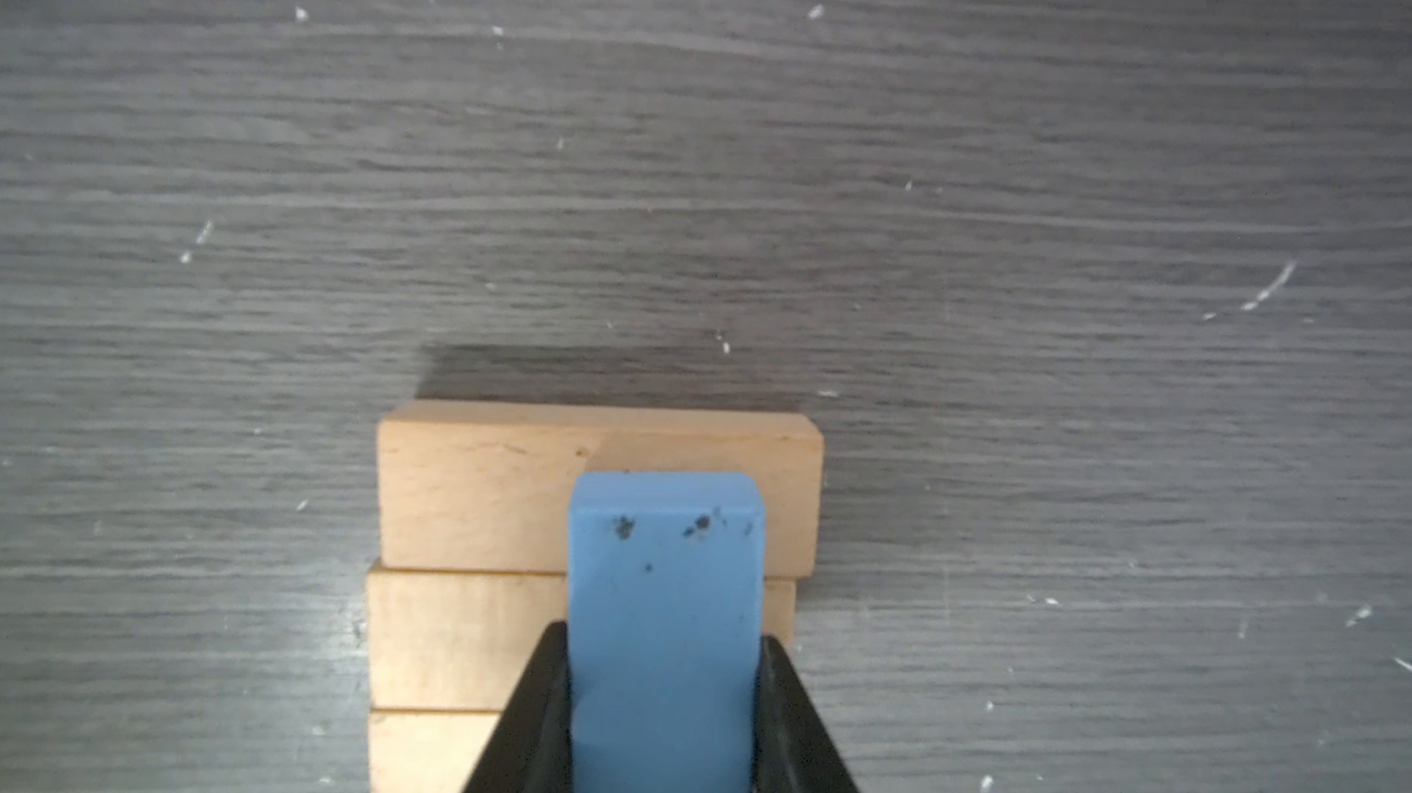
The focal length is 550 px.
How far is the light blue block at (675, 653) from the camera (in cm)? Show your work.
Real span ≈ 2.7 cm
Edges: (568, 653), (758, 653)
Apparent span = 758 - 568 = 190 px
Depth = focal length * real span / apparent span = 550 * 2.7 / 190 = 7.8 cm
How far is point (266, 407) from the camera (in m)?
0.103
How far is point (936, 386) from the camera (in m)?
0.105
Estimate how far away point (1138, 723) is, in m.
0.116
